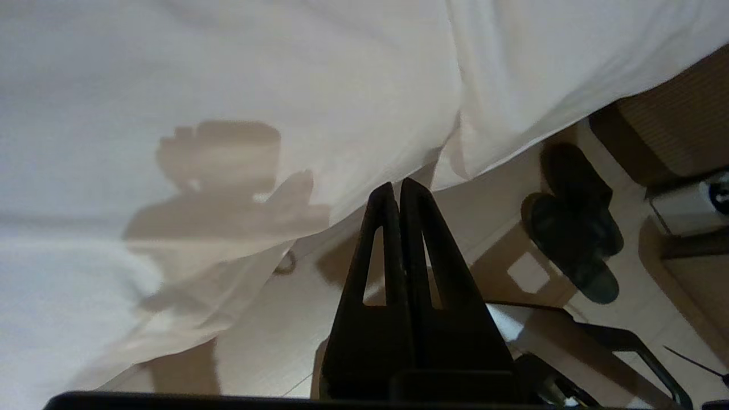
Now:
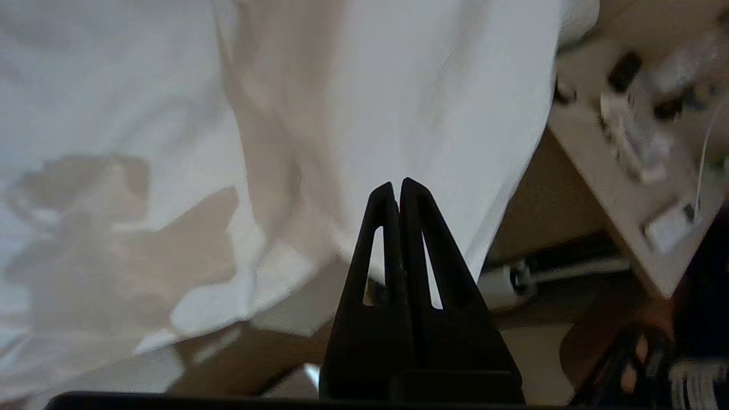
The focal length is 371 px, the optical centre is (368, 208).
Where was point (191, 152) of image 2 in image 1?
[371, 80]
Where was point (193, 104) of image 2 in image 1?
[368, 22]
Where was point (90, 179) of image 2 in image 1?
[285, 122]
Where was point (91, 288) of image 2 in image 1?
[293, 235]
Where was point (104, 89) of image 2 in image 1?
[284, 19]
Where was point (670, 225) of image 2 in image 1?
out of view
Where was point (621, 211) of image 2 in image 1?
out of view
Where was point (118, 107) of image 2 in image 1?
[299, 39]
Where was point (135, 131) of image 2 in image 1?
[318, 63]
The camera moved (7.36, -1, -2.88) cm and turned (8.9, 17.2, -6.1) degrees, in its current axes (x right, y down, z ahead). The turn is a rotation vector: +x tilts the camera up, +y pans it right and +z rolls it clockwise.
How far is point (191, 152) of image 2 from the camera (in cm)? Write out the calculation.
Match in image 1: (371, 80)
Lens distortion: small
With the camera's turn undone = (371, 80) rotated by (-8.9, -17.2, 6.1) degrees = (270, 133)
Parallax in x = 270 - 191 = 79 px
Pixels from centre = 270 - 368 = -98 px
Depth = (focal length * move right - pixels from centre * move ahead) / parallax = (371 * 7.36 - (-98) * (-2.88)) / 79 = (2730.56 - 282.24) / 79 = 2448.32 / 79 = 31.0 cm
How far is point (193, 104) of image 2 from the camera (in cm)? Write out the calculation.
Match in image 1: (368, 22)
Lens distortion: small
With the camera's turn undone = (368, 22) rotated by (-8.9, -17.2, 6.1) degrees = (274, 79)
Parallax in x = 274 - 193 = 81 px
Pixels from centre = 274 - 368 = -94 px
Depth = (focal length * move right - pixels from centre * move ahead) / parallax = (371 * 7.36 - (-94) * (-2.88)) / 81 = (2730.56 - 270.72) / 81 = 2459.84 / 81 = 30.4 cm
